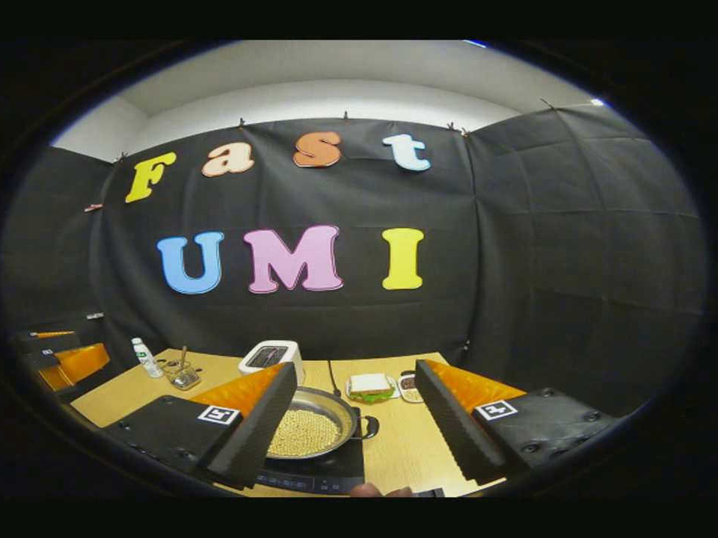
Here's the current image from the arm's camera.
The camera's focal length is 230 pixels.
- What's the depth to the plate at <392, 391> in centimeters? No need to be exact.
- 50 cm
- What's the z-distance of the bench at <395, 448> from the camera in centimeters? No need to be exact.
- 31 cm
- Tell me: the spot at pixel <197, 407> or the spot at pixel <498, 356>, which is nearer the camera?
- the spot at pixel <197, 407>
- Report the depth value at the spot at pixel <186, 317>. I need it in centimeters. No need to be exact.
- 75 cm
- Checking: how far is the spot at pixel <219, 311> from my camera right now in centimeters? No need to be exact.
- 77 cm
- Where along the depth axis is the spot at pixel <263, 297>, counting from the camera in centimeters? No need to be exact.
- 79 cm
